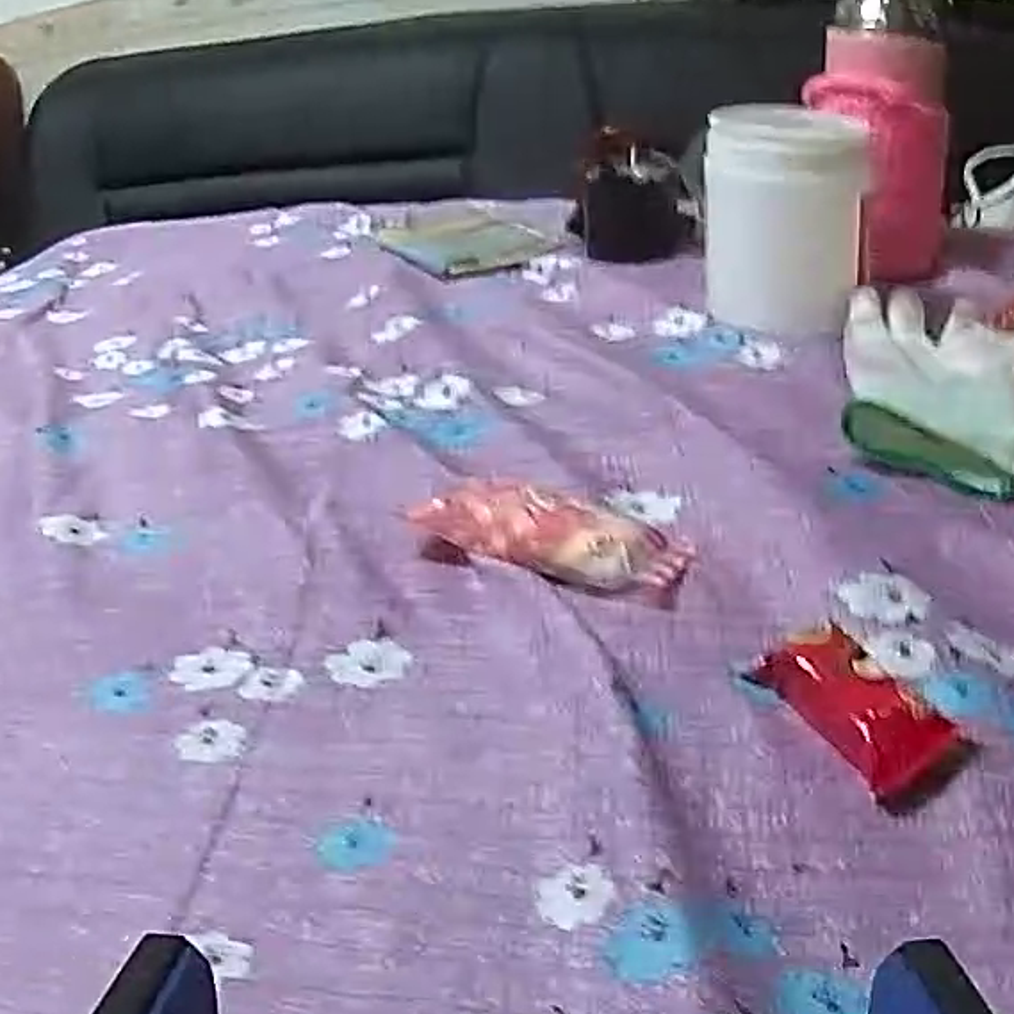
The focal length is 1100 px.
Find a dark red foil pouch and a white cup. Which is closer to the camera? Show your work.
Dark red foil pouch: at (877, 727), depth ≈ 27.1 cm
White cup: at (788, 173), depth ≈ 47.2 cm
Depths: 27.1 < 47.2
Closer: dark red foil pouch
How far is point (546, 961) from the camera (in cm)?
23.6
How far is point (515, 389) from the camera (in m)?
0.47
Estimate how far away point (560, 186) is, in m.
1.45
